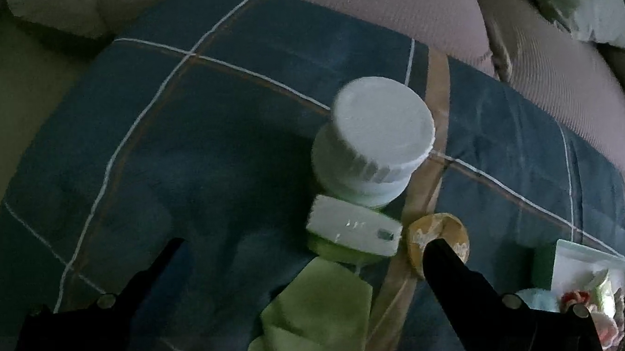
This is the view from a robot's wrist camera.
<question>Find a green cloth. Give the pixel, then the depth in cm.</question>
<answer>(322, 335), 15.6 cm</answer>
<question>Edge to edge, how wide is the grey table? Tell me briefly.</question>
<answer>I'd need a view that shows the grey table, and this one doesn't.</answer>
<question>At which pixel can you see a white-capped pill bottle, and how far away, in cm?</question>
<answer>(378, 140), 11.6 cm</answer>
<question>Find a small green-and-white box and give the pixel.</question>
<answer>(355, 228)</answer>
